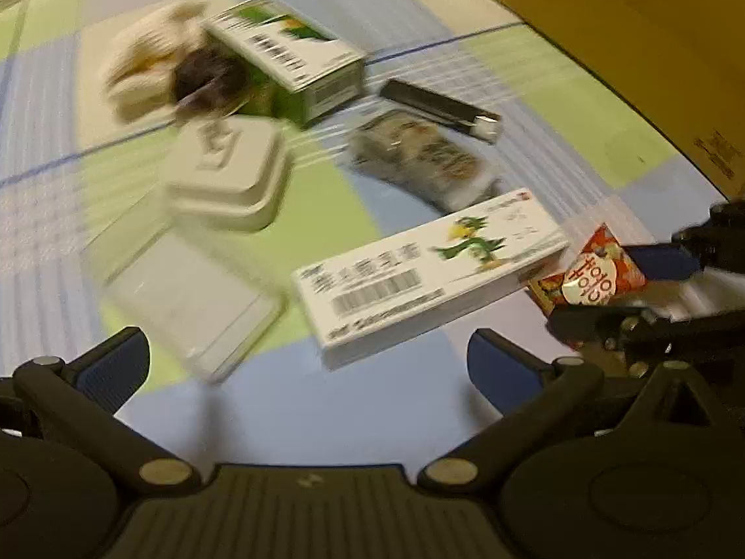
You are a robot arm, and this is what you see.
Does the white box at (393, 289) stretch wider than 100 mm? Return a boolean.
false
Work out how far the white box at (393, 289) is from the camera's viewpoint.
Looks like 199 mm.
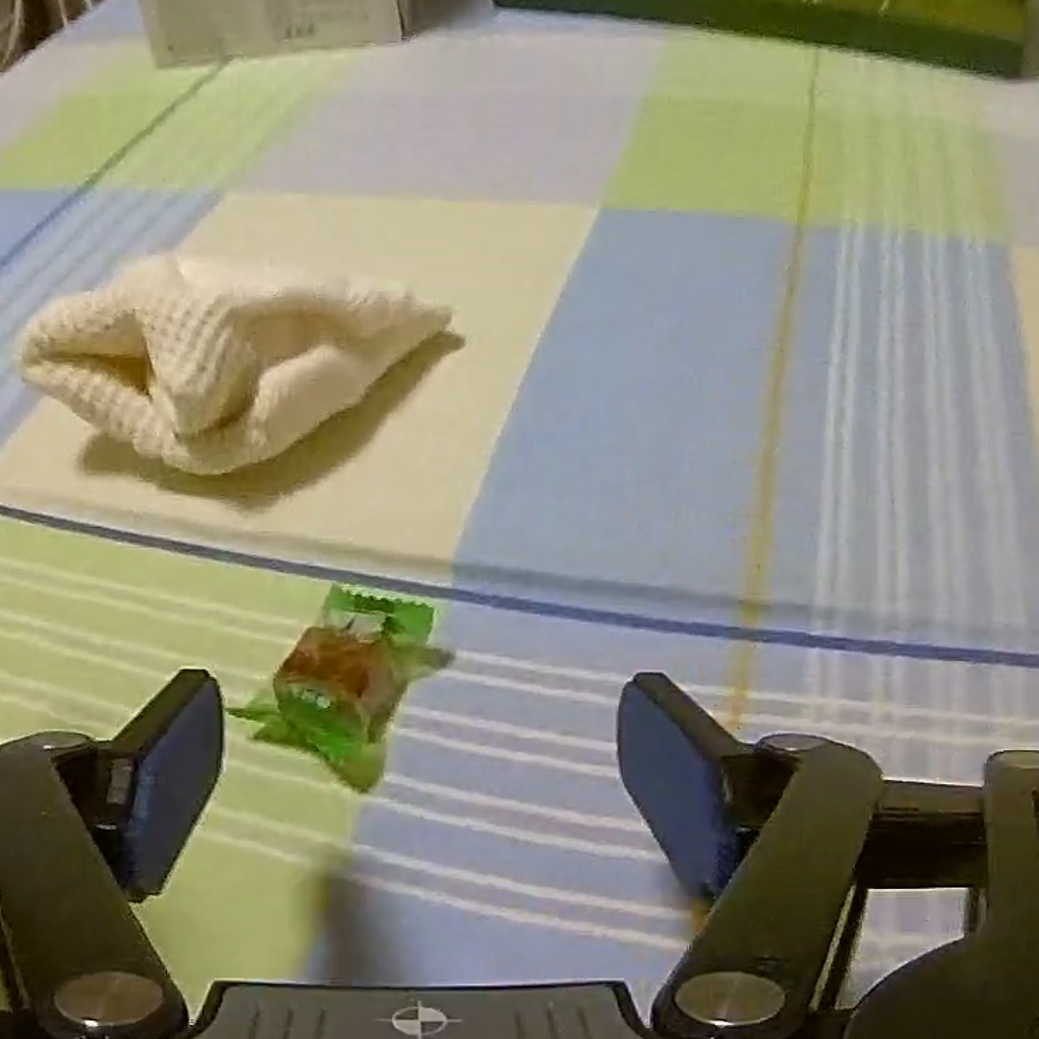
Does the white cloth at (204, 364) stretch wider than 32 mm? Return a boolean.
true
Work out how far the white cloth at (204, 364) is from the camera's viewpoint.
Looks like 248 mm.
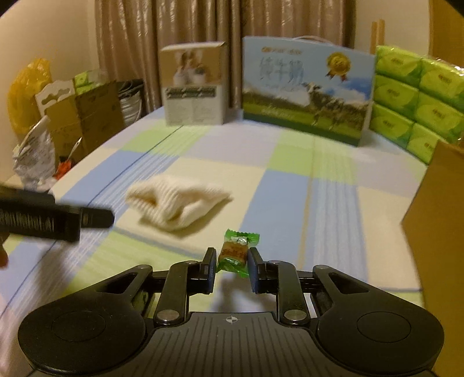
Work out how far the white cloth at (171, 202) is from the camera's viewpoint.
Looks like 202 mm.
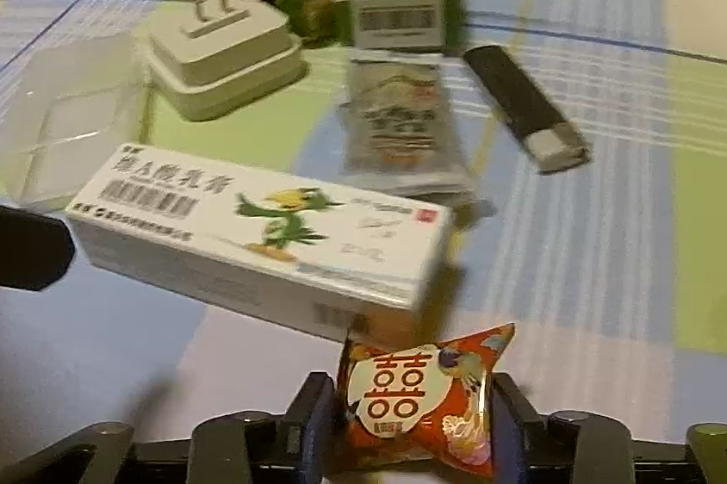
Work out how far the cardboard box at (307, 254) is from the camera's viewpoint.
Looks like 181 mm.
